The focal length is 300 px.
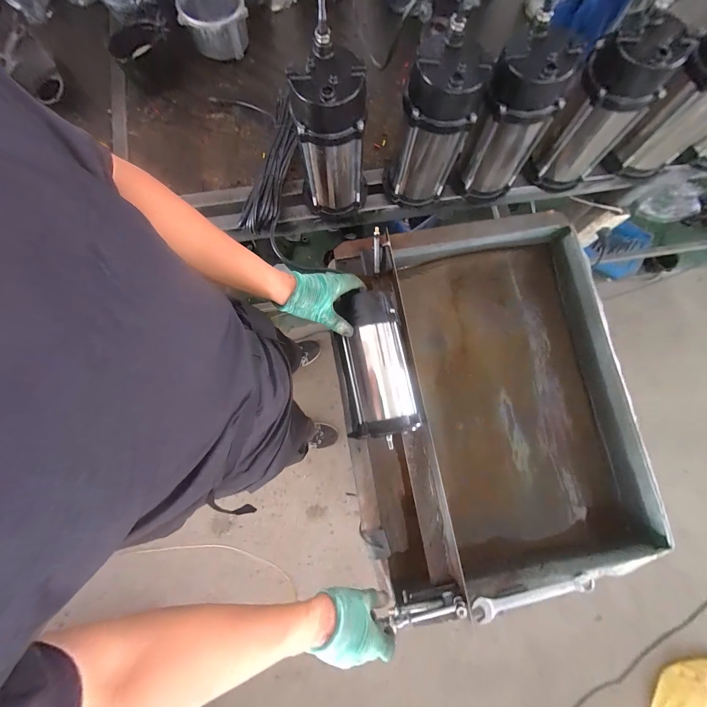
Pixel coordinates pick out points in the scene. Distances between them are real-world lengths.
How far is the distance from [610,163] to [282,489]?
5.090ft

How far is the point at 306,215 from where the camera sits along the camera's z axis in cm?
68.3

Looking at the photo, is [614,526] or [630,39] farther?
[614,526]

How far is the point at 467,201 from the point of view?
2.374 feet

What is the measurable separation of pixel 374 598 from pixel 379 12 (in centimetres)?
140.8

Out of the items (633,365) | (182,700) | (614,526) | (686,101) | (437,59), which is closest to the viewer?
(182,700)

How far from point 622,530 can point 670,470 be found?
958 mm

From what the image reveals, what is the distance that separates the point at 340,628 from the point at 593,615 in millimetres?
1631

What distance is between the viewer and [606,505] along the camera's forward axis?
686mm

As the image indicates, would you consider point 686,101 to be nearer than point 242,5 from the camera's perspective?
Yes

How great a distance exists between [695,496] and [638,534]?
1044 mm

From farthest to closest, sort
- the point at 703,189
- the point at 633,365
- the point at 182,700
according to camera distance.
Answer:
the point at 703,189, the point at 633,365, the point at 182,700

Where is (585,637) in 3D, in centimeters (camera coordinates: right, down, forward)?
(99.9, 122.2, 129.1)

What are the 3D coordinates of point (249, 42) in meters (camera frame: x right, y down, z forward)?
(-0.264, -0.789, 0.759)

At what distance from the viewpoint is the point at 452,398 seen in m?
0.797

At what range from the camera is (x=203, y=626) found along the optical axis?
0.346 metres

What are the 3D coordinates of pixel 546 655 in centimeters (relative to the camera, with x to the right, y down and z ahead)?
(83.0, 130.3, 129.1)

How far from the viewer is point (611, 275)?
61.73 inches

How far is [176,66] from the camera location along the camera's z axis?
2.470 feet

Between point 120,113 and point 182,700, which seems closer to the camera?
point 182,700

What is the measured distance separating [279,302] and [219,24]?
75.1 cm

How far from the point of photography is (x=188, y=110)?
0.722 metres

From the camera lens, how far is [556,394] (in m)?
0.705
